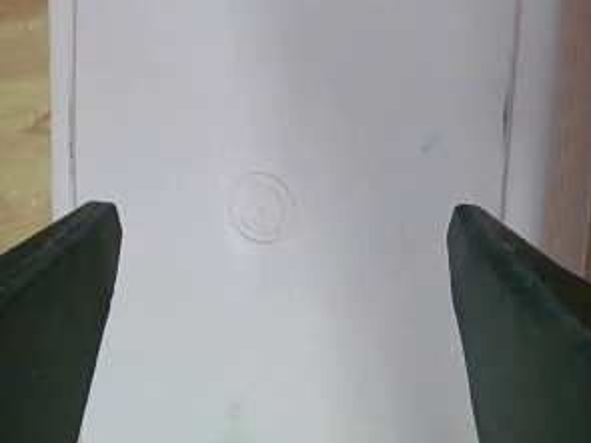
Query: How far does the camera sit from the spot at (199,105) (m)? Number only.
Result: 0.275
Query: How far away does the spot at (343,187) sit from the point where this was shot (m)? Number only.
Result: 0.260
Query: Of the two, the spot at (247,423) and the spot at (485,329), which one is farther back?
Result: spot at (247,423)
Query: Guess how far the spot at (251,5) is from the lens. (Unit: m) Number only.
Result: 0.257
Query: Can you tell how far the spot at (403,183) is from the camera (m)? Number only.
Result: 0.250
Query: Depth reading at the spot at (221,33) (m)? Number only.
Result: 0.264
Query: What's the 3D distance the spot at (343,187) to the spot at (485,329) (m)? Number only.
Result: 0.142
